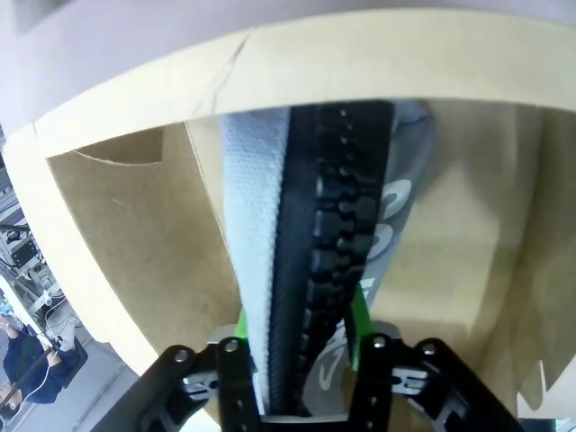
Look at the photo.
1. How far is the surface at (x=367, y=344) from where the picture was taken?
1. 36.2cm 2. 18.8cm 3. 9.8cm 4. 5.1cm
3
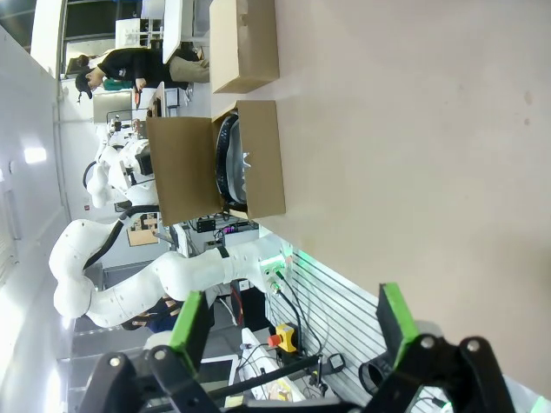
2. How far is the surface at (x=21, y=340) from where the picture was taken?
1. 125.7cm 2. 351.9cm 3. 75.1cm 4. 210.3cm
4
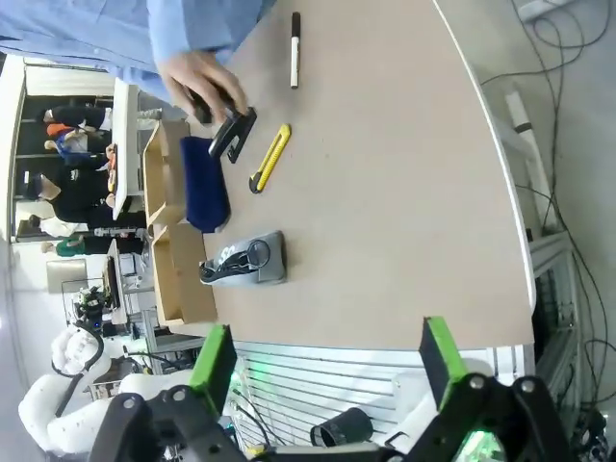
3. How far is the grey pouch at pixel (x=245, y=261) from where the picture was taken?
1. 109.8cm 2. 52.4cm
2
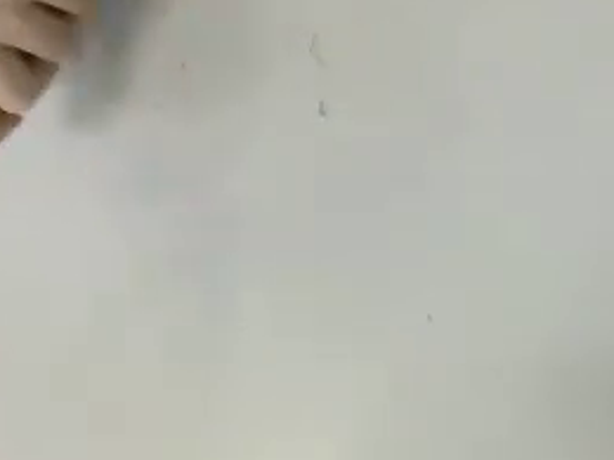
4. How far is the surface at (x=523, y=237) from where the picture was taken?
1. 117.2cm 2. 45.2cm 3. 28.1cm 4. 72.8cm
3
